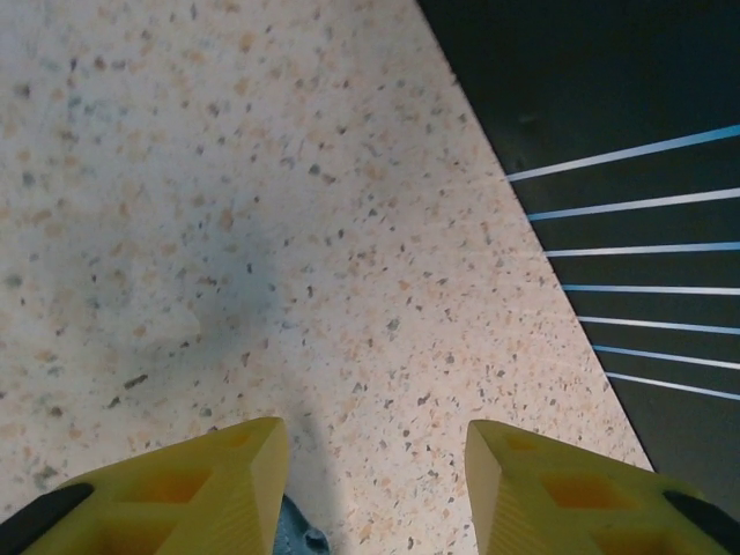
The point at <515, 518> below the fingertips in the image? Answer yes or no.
Yes.

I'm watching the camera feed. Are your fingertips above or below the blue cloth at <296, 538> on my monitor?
Above.

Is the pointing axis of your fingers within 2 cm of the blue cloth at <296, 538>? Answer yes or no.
No.

